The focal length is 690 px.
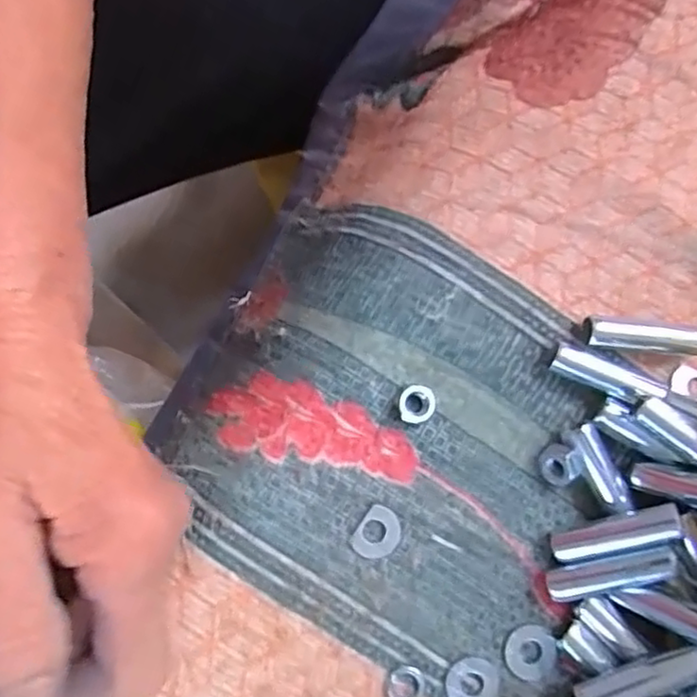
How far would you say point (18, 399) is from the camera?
0.615 feet

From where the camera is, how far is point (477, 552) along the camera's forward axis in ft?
0.807

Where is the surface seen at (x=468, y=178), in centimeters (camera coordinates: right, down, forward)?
(4.4, -6.3, 25.5)

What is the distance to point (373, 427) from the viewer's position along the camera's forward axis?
0.246m

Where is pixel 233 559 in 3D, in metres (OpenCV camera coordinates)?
(-0.039, 0.072, 0.235)

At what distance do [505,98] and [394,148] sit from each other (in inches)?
1.86

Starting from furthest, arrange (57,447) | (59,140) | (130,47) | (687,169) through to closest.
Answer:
1. (130,47)
2. (687,169)
3. (59,140)
4. (57,447)

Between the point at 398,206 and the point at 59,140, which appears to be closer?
the point at 59,140

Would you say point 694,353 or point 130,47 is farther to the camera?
point 130,47

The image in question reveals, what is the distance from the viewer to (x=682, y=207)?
0.252 meters

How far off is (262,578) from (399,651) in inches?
2.16

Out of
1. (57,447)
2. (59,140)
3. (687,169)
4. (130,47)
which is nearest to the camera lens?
(57,447)

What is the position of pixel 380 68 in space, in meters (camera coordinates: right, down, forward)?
(0.014, -0.123, 0.305)

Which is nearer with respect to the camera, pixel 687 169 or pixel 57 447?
pixel 57 447

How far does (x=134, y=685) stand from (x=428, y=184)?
0.189 meters

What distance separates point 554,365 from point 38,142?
0.619 ft

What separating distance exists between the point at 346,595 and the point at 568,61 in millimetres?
213

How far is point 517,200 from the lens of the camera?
252 mm

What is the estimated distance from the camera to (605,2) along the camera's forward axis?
0.268 metres

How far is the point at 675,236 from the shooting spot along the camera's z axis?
0.827 feet

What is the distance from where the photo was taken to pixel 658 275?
254mm

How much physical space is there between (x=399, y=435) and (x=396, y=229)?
0.076 metres

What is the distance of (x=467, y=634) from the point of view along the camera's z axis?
24.4 centimetres
